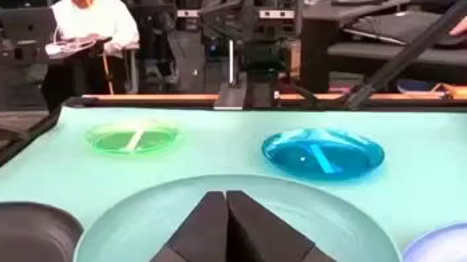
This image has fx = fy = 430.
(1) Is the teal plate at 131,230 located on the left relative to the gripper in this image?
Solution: yes
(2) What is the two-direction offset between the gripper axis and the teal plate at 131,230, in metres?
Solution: left 0.063 m and down 0.194 m
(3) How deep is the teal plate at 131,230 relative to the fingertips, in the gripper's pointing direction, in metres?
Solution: 0.292 m
